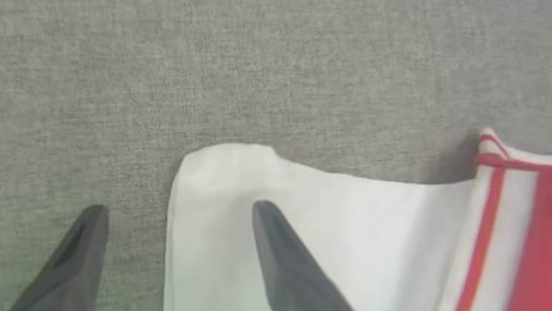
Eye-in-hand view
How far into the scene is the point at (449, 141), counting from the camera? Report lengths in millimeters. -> Roughly 161 millimeters.
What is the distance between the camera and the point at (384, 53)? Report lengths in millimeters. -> Roughly 153 millimeters.
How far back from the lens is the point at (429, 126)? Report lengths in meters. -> Roughly 0.158 meters.
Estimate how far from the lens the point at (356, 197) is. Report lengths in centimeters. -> Roughly 14.1 centimeters.
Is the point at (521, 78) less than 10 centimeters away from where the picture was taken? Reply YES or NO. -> NO.
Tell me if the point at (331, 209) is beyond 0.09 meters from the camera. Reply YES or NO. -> YES.
